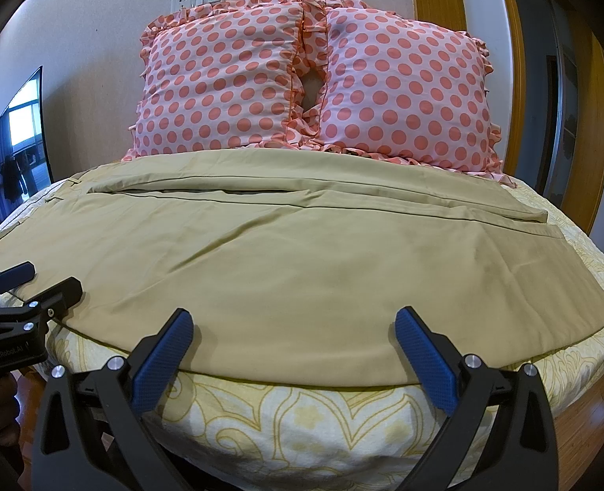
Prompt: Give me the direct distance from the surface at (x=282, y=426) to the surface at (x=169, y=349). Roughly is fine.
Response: 2 inches

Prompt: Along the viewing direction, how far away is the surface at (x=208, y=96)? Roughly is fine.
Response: 19 inches

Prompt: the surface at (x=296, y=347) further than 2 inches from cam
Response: yes

